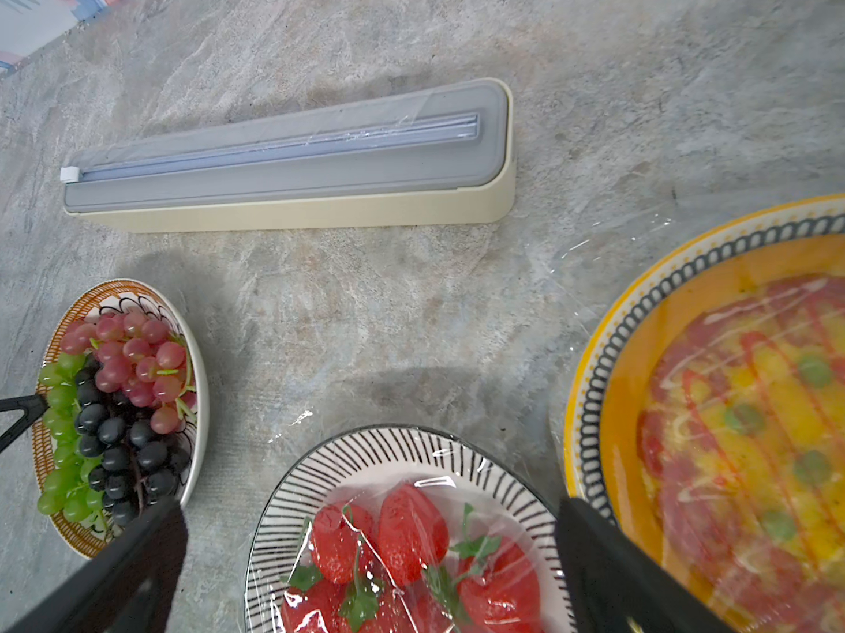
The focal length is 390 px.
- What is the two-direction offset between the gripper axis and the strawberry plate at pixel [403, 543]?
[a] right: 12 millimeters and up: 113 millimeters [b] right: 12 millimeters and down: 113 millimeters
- b
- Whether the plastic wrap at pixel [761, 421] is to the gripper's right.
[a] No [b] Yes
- b
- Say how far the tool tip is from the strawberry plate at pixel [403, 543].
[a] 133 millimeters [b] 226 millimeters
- a
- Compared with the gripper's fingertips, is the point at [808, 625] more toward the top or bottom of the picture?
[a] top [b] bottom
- b
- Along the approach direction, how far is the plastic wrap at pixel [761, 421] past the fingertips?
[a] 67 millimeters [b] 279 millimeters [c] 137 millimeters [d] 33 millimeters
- a
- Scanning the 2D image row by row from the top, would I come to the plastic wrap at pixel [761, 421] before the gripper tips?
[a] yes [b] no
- a
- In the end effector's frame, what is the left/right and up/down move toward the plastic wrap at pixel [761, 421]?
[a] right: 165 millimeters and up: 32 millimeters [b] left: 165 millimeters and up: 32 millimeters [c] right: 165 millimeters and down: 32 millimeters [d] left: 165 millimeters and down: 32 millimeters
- c
